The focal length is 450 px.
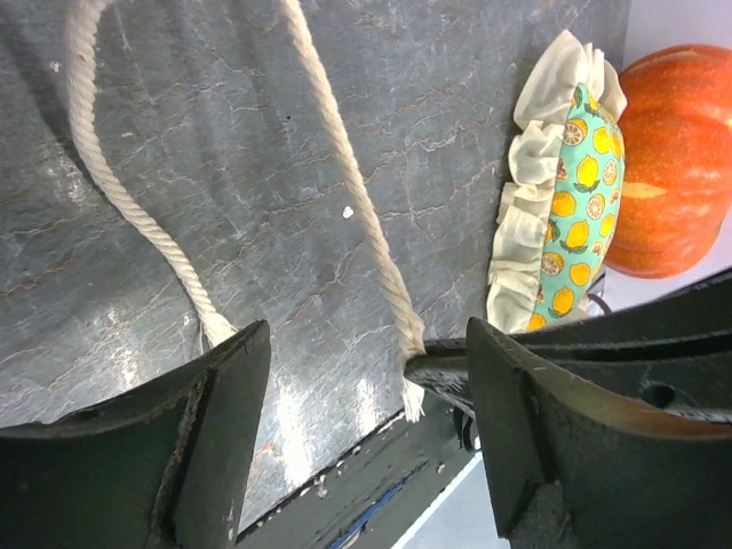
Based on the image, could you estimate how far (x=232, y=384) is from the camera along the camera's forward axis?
0.358 ft

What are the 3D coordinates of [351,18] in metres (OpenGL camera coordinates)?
(-0.010, 0.122, -0.212)

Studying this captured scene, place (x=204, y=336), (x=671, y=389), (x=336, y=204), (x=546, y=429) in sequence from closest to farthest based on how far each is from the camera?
(x=546, y=429), (x=671, y=389), (x=204, y=336), (x=336, y=204)

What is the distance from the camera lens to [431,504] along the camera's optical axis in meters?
0.384

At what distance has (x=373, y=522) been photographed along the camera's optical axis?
1.041ft

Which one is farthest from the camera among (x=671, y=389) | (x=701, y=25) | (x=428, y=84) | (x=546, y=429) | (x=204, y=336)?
(x=701, y=25)

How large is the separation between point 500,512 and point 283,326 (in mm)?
139

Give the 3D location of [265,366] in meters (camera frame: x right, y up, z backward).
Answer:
(-0.035, -0.029, -0.145)

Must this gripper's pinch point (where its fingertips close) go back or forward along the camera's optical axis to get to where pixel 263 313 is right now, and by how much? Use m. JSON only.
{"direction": "forward", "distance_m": 0.061}

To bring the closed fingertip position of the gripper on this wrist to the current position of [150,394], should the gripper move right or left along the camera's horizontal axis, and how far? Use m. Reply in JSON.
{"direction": "left", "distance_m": 0.041}

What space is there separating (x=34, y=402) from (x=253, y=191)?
109 mm

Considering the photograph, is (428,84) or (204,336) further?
(428,84)

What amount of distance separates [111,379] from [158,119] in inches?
3.79

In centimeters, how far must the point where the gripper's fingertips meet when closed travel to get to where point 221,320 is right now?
7.4

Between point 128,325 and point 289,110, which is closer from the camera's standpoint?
point 128,325

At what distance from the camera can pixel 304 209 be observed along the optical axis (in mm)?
216

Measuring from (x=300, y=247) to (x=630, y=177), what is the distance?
0.331m

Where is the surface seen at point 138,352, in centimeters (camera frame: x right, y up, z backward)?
(-8.9, -3.0, -17.0)

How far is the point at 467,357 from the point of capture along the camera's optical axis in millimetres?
149

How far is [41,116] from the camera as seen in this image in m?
0.133

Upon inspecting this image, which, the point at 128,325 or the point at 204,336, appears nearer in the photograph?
the point at 128,325

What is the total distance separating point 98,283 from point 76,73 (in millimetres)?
67

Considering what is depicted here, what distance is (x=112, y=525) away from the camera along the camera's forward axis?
63 mm

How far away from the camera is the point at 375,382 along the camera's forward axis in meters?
0.289

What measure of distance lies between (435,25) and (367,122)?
0.261 ft

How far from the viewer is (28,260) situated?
0.138 metres

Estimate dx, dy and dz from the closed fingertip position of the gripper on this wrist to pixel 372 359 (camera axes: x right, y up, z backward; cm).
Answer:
(0.2, -3.3, -13.3)
